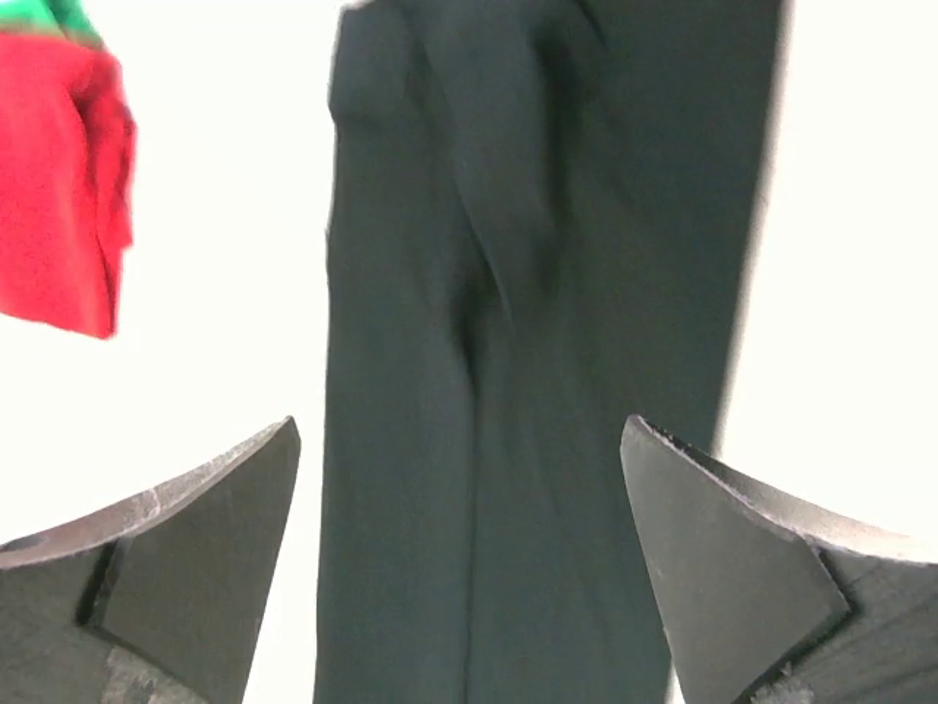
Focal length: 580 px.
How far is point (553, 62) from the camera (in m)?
0.30
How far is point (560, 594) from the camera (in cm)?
35.0
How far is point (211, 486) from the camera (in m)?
0.10
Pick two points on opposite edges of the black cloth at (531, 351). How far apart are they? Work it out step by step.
True size ≈ 25.0 cm
Endpoints: (331, 346), (726, 357)
Apparent size = √((726 - 331)² + (357 - 346)²) = 395 px
